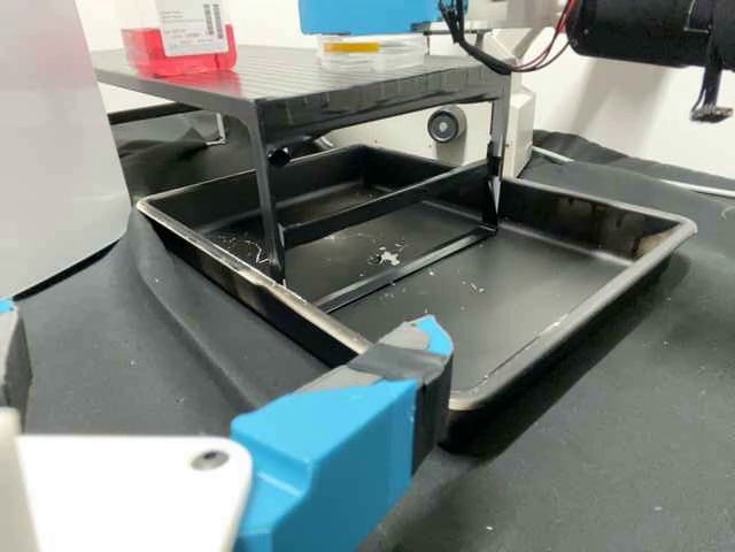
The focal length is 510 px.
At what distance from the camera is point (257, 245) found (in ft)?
1.628

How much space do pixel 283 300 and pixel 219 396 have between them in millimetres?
67

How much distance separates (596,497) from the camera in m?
0.234

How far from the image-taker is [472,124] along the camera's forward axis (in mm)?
610

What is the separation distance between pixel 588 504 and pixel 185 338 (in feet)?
0.799

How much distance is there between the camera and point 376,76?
0.352 meters

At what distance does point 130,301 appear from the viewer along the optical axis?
0.396 m

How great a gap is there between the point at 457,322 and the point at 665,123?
1.597 ft

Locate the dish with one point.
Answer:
[371, 48]

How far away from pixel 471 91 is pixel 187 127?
2.224ft

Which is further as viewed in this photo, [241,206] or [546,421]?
[241,206]

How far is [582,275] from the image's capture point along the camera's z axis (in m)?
0.416

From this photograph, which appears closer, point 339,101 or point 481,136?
point 339,101

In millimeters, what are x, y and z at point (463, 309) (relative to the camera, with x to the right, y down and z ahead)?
(72, 23, 376)

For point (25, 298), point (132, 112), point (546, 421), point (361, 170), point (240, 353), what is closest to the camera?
point (546, 421)

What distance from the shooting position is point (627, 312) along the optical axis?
1.198 feet

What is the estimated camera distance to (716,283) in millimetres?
393

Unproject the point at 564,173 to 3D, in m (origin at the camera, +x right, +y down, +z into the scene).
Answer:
(0.246, -0.130, 0.639)

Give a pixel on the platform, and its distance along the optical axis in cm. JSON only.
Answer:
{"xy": [287, 82], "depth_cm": 34.4}
